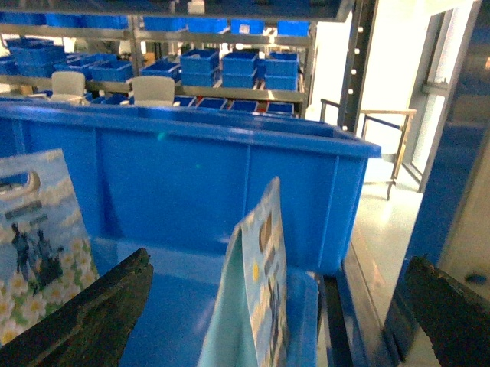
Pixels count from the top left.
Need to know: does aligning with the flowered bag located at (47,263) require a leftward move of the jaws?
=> yes
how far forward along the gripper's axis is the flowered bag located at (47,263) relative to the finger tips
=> 0.143 m forward.
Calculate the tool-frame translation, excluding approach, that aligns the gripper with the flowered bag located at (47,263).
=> 0.209 m left, then 0.142 m down.
